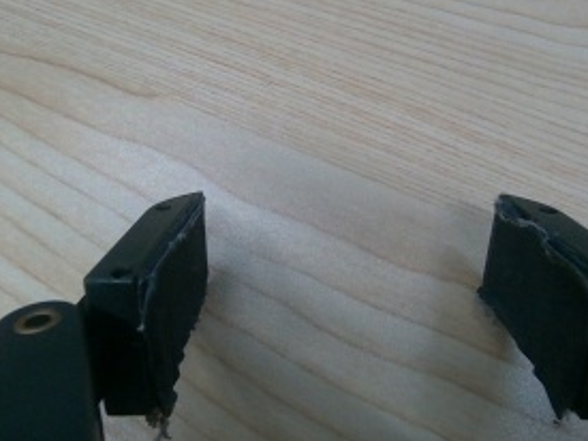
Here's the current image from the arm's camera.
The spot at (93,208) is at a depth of 11.9 cm.
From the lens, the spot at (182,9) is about 15.3 cm away.
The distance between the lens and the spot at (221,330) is 10.4 cm.
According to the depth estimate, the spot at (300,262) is 11.1 cm from the camera.
